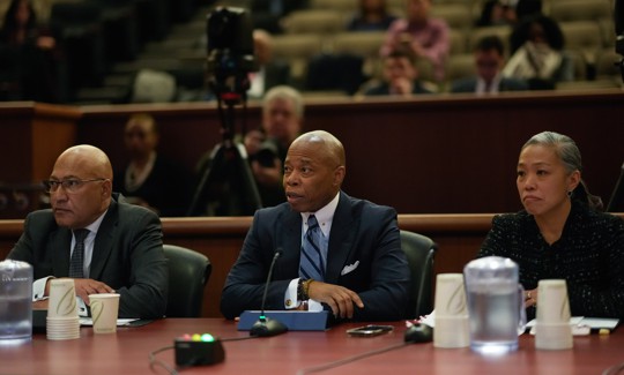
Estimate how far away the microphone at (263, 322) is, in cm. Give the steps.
Edge pixels: (279, 251), (252, 337)
Actual size parallel to the image plane ≈ 25.4 cm
Size in the image = √((279 - 252)² + (337 - 251)²) = 90 px
Focal length ≈ 2360 px
Depth = focal length · actual size / size in the image = 2360 · 25.4 / 90 = 666.0 cm
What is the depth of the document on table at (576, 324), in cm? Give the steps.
Edge pixels: (525, 326), (618, 326)
Actual size parallel to the image plane ≈ 26.1 cm
Size in the image = 618 - 525 = 93 px
Depth = focal length · actual size / size in the image = 2360 · 26.1 / 93 = 662.3 cm
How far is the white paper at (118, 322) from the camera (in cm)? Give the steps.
Edge pixels: (79, 320), (139, 321)
Actual size parallel to the image plane ≈ 19.0 cm
Size in the image = √((139 - 79)² + (321 - 320)²) = 60 px
Depth = focal length · actual size / size in the image = 2360 · 19.0 / 60 = 747.3 cm
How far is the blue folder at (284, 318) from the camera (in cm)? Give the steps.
Edge pixels: (239, 320), (328, 320)
Actual size parallel to the image plane ≈ 26.3 cm
Size in the image = 328 - 239 = 89 px
Depth = focal length · actual size / size in the image = 2360 · 26.3 / 89 = 697.4 cm
